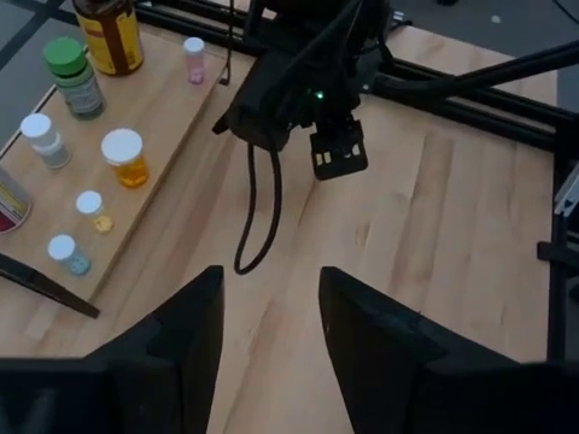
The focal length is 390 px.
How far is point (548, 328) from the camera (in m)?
0.48
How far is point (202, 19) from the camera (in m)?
0.67
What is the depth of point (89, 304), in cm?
42.6
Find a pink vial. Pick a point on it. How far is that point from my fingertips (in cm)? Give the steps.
Where the fingertips would meet: at (278, 289), depth ~ 11.0 cm
Pink vial: at (196, 59), depth ~ 52.5 cm
Forward = object depth - fingertip depth = 52.5 - 11.0 = 41.5 cm
Right of the fingertips ~ -7.3 cm
Down from the fingertips ~ -23.7 cm
Total distance = sqrt(forward**2 + right**2 + down**2) = sqrt(41.5**2 + (-7.3)**2 + (-23.7)**2) = 48.3 cm
